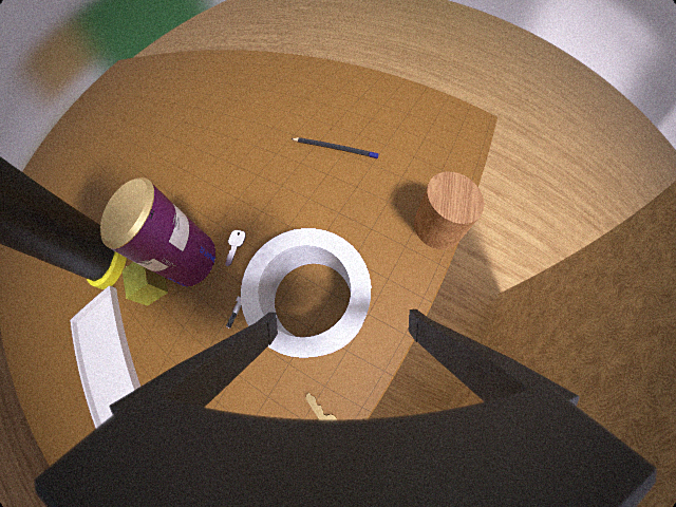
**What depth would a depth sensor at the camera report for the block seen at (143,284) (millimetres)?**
around 223 mm

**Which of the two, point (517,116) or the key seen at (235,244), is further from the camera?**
point (517,116)

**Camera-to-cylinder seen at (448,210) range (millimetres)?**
around 209 mm

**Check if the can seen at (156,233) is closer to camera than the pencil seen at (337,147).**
yes

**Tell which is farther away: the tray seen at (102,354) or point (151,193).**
the tray seen at (102,354)

